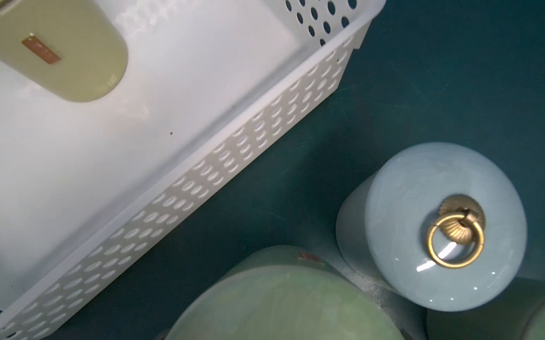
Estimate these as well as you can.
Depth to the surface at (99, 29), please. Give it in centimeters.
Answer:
20.2 cm.
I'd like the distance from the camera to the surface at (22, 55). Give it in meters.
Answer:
0.168 m.
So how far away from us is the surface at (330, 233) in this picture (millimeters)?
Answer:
192 mm.
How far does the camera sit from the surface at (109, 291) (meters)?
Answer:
0.192 m.
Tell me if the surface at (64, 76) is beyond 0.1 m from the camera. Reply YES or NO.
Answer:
YES.
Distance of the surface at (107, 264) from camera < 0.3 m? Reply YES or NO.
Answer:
YES.
